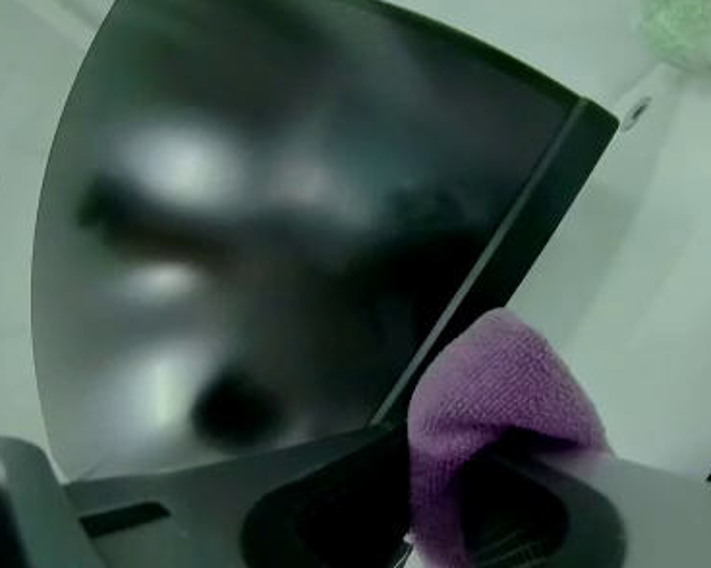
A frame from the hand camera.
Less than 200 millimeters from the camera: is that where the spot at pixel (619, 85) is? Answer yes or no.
No
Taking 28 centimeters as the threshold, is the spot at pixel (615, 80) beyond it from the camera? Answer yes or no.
Yes
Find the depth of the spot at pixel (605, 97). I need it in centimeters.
40.2 centimeters from the camera.
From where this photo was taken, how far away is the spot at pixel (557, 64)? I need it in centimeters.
Somewhere near 44.3 centimeters.
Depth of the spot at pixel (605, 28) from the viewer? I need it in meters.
Looks like 0.294 meters.
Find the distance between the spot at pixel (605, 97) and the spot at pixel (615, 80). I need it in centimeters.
That's roughly 5.1 centimeters.
